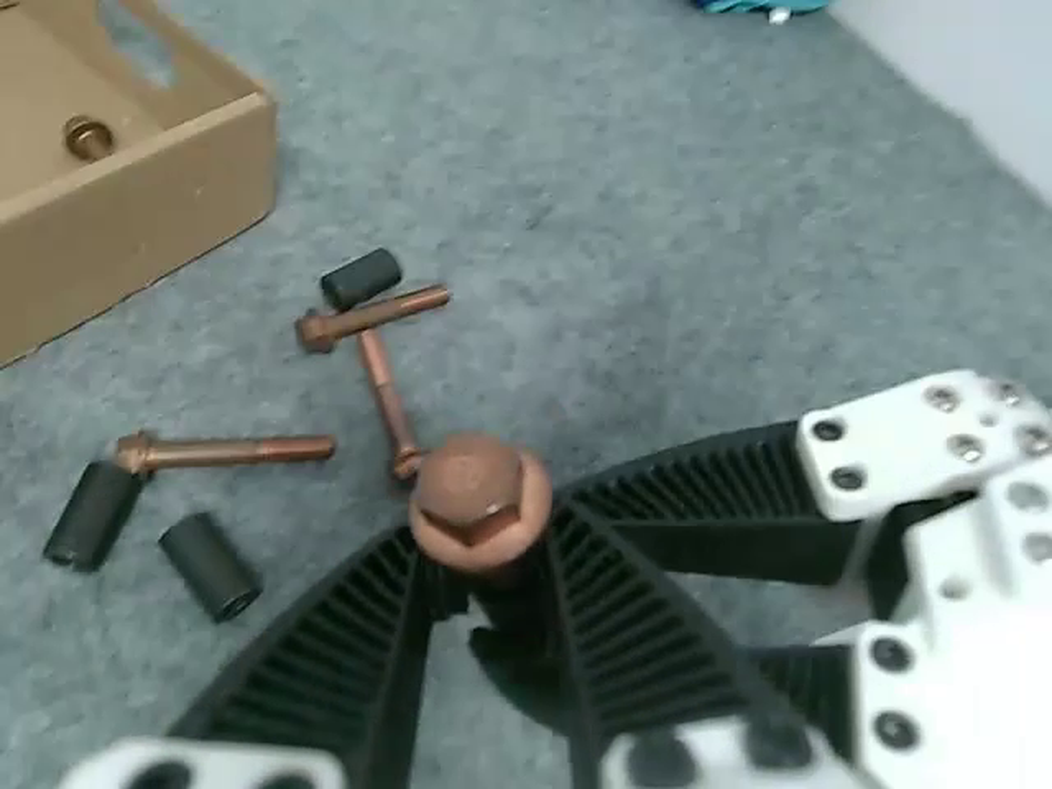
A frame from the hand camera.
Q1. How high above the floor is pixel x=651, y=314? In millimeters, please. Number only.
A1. 0

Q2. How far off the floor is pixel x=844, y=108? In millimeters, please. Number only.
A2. 0

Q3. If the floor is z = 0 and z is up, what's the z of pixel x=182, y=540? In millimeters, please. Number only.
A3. 15

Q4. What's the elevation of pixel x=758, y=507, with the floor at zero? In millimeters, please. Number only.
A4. 164

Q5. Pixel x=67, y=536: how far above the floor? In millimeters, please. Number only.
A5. 16

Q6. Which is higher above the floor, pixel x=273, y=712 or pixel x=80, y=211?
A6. pixel x=273, y=712

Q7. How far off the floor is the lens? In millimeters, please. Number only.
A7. 274

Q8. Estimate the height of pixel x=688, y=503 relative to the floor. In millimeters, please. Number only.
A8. 155

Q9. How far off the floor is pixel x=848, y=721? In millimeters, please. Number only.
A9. 180

